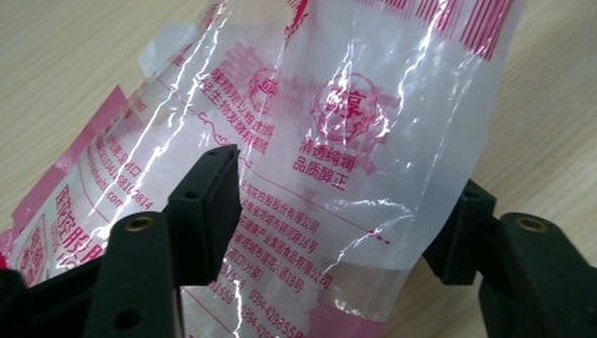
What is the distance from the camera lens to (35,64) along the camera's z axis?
0.223 metres

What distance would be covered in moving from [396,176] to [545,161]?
0.210ft

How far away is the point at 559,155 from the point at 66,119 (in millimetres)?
241

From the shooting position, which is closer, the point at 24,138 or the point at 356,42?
the point at 356,42

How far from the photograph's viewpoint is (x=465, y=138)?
0.068 metres

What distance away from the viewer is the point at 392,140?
0.073 m

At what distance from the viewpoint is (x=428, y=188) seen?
6.9 centimetres

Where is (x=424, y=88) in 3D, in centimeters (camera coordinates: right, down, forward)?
(3.2, -2.0, 7.7)

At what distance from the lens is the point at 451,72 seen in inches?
3.06

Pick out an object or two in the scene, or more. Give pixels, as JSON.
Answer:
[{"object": "pink-and-clear plastic packet", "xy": [338, 141]}]

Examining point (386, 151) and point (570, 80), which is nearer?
point (386, 151)

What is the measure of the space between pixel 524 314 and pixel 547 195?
0.063 m

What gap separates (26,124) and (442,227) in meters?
0.243

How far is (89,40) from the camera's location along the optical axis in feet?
0.711

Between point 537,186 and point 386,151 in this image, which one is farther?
point 537,186

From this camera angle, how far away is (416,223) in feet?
0.226

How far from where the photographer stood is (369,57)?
0.263 feet

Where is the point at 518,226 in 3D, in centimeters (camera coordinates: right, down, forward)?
(4.5, 1.2, 6.1)
